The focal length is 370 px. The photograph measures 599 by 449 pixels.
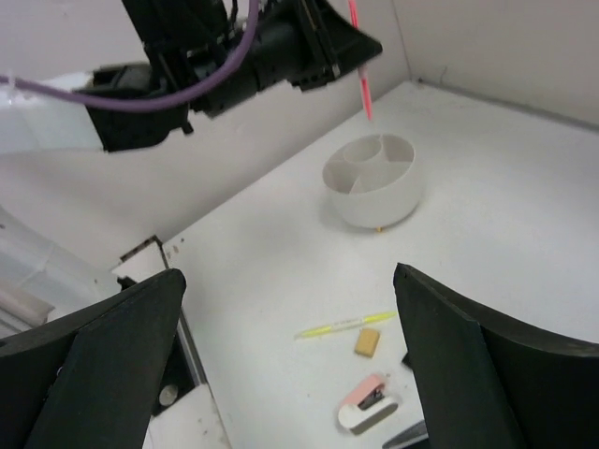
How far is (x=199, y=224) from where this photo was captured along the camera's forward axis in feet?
2.653

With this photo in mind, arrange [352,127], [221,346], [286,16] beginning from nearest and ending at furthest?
[286,16]
[221,346]
[352,127]

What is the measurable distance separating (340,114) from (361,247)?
43.6cm

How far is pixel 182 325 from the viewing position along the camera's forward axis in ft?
2.010

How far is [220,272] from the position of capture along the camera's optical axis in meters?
0.675

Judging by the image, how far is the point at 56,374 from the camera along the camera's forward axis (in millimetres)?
73

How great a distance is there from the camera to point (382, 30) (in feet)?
2.783

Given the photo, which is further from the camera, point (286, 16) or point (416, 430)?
point (416, 430)

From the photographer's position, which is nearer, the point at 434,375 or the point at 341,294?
the point at 434,375

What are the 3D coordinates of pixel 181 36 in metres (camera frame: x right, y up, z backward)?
(-0.094, 0.149, -0.288)

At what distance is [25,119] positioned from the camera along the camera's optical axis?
30.9cm

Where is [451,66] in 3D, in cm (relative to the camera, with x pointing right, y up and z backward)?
(32.6, 34.8, -79.6)

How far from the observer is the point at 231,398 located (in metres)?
0.494

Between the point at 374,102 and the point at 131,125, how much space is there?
0.680m

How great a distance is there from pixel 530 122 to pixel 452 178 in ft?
0.591

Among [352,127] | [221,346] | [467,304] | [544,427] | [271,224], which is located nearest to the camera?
[544,427]

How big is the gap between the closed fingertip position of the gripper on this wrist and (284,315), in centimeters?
42.2

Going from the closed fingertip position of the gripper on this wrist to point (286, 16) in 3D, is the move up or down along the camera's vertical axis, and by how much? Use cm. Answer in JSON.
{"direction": "up", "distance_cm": 21.2}

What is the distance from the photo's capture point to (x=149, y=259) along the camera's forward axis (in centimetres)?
78.4

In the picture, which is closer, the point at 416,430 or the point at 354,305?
the point at 416,430

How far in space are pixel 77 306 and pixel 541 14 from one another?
790 mm

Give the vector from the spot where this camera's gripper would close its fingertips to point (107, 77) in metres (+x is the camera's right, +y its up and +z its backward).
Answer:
(-0.163, 0.149, -0.169)

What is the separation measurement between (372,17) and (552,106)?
0.423 metres

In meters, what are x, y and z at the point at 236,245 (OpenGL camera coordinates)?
(-0.124, -0.036, -0.710)

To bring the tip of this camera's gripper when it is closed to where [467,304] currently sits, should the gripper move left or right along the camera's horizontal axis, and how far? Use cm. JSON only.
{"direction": "right", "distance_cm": 5.0}

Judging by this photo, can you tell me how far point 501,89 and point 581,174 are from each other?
277 mm

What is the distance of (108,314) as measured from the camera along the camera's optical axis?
0.095 metres
